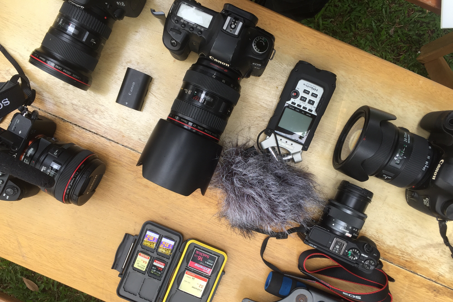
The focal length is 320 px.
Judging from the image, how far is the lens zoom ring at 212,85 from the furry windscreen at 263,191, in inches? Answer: 6.3
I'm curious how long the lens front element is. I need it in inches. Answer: 2.8
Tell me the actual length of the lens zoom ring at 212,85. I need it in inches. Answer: 3.1
